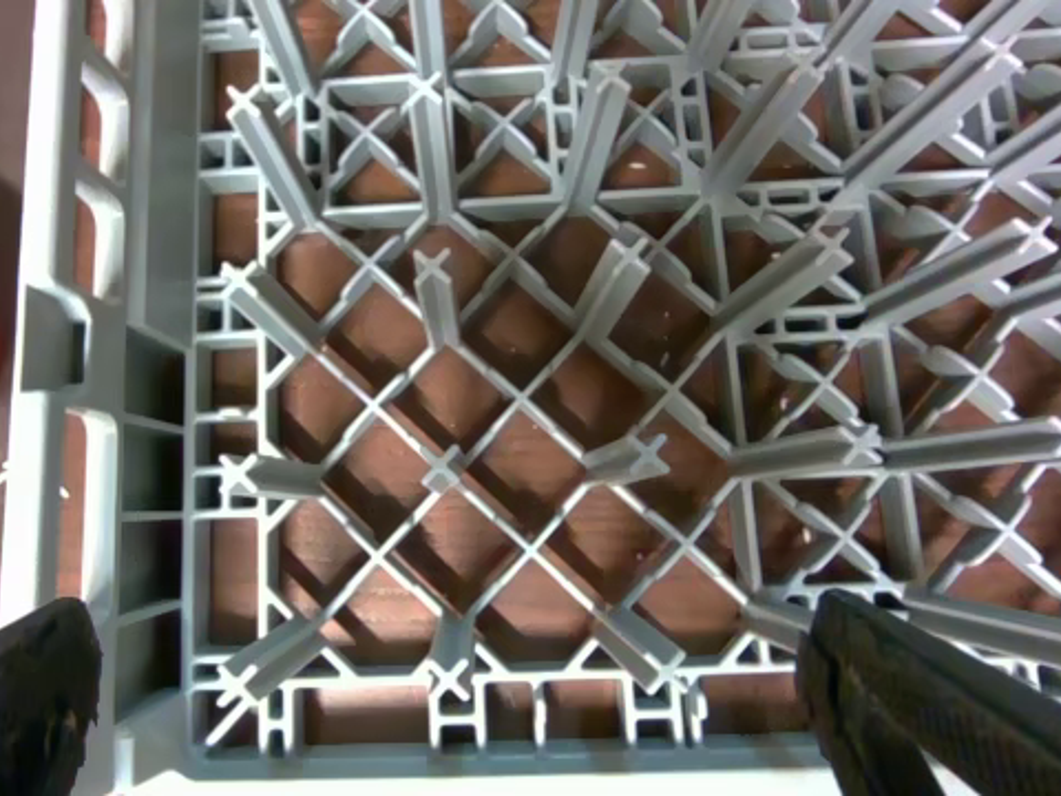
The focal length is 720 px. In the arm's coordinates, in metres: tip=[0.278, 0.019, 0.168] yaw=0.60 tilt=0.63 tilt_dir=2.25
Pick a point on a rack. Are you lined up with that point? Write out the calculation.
Rack: pixel (58, 222)
Where the gripper would land, going straight down: (467, 580)
Gap right in the picture ≈ -0.110 m
Gap up in the picture ≈ 0.100 m
Picture right, in the arm's axes = (cos(yaw), sin(yaw)) = (cos(0.60), sin(0.60)) = (0.825, 0.565)
Picture up, in the arm's axes = (-sin(yaw), cos(yaw)) = (-0.565, 0.825)
Move = gap right × picture right + gap up × picture up = -0.110 × (0.825, 0.565) + 0.100 × (-0.565, 0.825) = (-0.147, 0.020) m
New position = tip + move = (0.278, 0.019) + (-0.147, 0.020) = (0.131, 0.039) m
Distance to move = √((-0.147)² + 0.020²) = 0.148 m
Lined up (within 0.02 m)? 0.148 ≥ 0.02, so no
